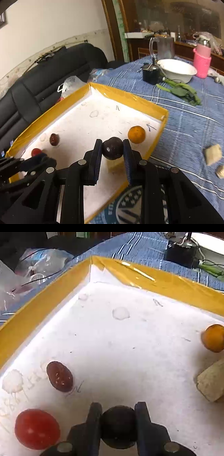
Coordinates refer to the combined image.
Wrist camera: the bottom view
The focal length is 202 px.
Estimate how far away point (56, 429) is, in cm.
13.1
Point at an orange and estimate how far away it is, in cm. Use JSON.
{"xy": [213, 337], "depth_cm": 20.7}
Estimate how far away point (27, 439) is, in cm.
11.6
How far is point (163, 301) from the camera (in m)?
0.268
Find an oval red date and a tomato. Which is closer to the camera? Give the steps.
Oval red date: at (59, 376), depth ≈ 16.1 cm
Tomato: at (37, 428), depth ≈ 12.0 cm
Depths: 12.0 < 16.1
Closer: tomato
